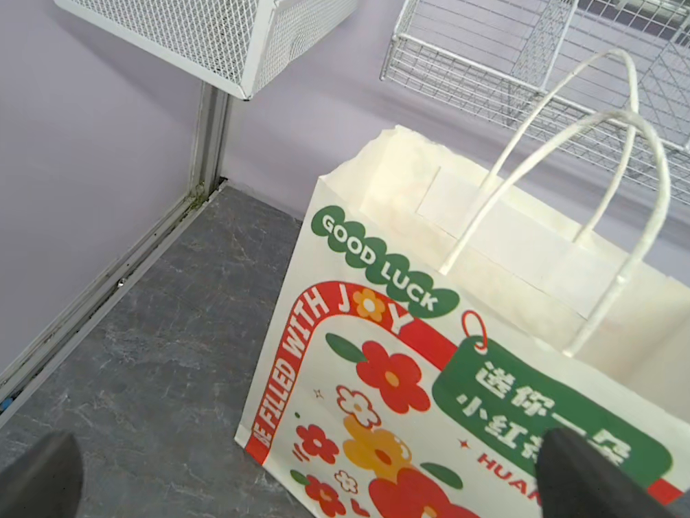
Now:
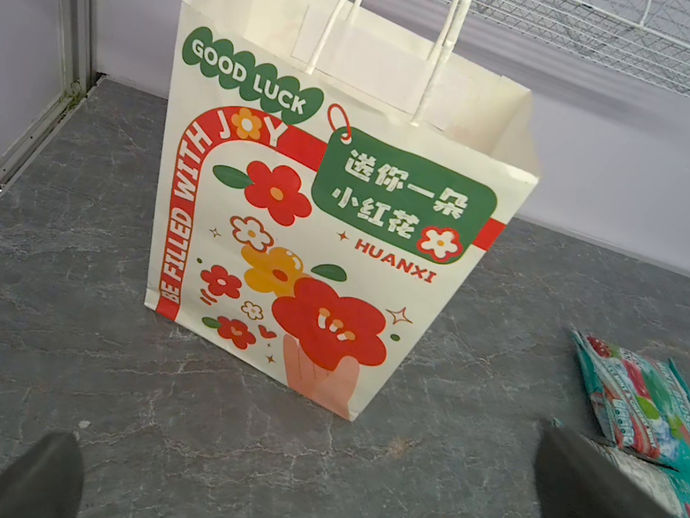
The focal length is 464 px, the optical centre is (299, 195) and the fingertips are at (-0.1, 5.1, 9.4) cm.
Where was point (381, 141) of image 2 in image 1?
[523, 362]
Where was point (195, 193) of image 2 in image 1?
[303, 351]
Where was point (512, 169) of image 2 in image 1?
out of view
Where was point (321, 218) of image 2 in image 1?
[440, 417]
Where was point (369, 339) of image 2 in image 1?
out of view
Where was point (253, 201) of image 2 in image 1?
[364, 378]
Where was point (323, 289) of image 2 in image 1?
[432, 488]
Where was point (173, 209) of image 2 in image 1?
[278, 359]
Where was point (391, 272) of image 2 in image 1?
[519, 499]
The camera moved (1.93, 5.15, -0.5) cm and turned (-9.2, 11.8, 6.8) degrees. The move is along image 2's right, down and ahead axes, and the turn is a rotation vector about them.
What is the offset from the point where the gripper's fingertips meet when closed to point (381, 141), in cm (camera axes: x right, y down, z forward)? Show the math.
In image 1: (523, 362)
Lens distortion: small, but non-square pixels can throw off triangulation
Depth ≈ 24.2 cm
Right of the camera ≈ 4.3 cm
Down from the camera ≈ -2.6 cm
From the fingertips = (right, down, depth) - fingertips = (4.3, -2.6, 24.2) - (-0.1, 5.1, 9.4) = (4.4, -7.7, 14.8) cm
Would the fingertips close on that exact spot? no
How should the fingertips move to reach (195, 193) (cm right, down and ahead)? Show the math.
In image 1: (303, 351)
Lens distortion: small, but non-square pixels can throw off triangulation
Depth ≈ 31.9 cm
Right of the camera = (x - centre x) · depth / focal length = (195 - 299) · 31.9 / 464 = -7.1 cm
Down from the camera = (y - centre y) · depth / focal length = (193 - 195) · 31.9 / 464 = -0.1 cm
From the fingertips = (right, down, depth) - fingertips = (-7.1, -0.1, 31.9) - (-0.1, 5.1, 9.4) = (-7.0, -5.2, 22.5) cm
Would the fingertips close on that exact spot? no
